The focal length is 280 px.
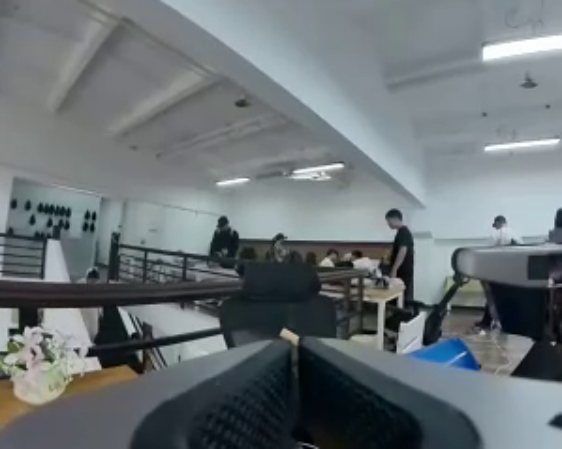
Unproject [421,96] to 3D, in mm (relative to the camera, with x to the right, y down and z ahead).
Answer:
(2090, -1856, 3649)

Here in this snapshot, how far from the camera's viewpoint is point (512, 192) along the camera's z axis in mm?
4576

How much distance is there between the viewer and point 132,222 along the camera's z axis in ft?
22.063

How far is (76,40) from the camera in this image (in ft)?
9.501

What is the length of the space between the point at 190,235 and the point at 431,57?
243.34 inches

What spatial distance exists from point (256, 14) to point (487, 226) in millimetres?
5576

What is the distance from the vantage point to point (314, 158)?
6.057 metres

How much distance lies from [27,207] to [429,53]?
807.3cm

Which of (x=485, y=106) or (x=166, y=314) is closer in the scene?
(x=485, y=106)

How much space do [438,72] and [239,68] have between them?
2.897 meters

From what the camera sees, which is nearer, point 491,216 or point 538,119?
point 538,119

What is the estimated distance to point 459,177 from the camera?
204.81 inches

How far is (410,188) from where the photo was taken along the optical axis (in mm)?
4385

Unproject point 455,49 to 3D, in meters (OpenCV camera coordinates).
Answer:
(2.140, -2.085, 2.719)

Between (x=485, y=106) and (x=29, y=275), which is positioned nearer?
(x=485, y=106)

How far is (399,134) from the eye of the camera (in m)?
3.987

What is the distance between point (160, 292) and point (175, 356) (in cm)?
407.0

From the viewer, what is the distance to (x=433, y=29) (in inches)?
97.81

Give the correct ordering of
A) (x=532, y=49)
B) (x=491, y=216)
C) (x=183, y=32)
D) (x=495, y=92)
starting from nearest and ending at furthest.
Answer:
(x=183, y=32), (x=532, y=49), (x=495, y=92), (x=491, y=216)

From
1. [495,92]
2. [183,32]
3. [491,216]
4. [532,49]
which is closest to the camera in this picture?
[183,32]

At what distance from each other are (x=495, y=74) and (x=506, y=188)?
8.872ft

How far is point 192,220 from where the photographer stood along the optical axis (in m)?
6.922

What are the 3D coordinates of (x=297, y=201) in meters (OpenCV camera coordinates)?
(0.404, -0.533, 6.722)
